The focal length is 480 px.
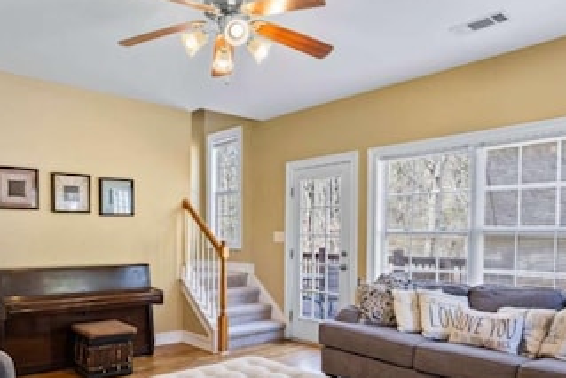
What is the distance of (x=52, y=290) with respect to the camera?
3.90 meters

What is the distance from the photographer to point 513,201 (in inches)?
163

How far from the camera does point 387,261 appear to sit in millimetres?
4836

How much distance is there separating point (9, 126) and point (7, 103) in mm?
200

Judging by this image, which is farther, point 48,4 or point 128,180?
point 128,180

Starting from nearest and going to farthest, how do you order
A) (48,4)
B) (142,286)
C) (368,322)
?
(48,4), (368,322), (142,286)

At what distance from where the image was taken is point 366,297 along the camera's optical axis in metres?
3.91

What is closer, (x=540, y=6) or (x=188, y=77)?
(x=540, y=6)

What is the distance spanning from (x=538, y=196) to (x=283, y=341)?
2.87 metres

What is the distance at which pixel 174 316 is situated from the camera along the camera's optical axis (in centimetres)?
508

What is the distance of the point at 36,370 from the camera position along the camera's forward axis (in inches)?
147

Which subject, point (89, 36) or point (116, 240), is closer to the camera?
point (89, 36)

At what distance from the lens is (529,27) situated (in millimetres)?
3752

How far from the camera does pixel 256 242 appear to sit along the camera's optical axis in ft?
19.9

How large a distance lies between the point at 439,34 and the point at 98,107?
121 inches

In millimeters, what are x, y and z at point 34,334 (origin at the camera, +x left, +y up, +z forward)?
(2185, -1270, 3797)

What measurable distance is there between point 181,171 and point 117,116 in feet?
2.98

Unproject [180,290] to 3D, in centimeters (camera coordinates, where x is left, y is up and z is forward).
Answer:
(117, -114, 515)

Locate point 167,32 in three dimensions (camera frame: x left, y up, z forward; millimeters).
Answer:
(667, 856, 2753)

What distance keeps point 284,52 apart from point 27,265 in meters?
2.92

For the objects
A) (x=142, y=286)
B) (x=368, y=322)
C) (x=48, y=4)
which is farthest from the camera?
(x=142, y=286)

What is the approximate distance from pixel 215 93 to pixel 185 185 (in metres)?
1.07

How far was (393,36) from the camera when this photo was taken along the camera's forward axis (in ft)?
12.4
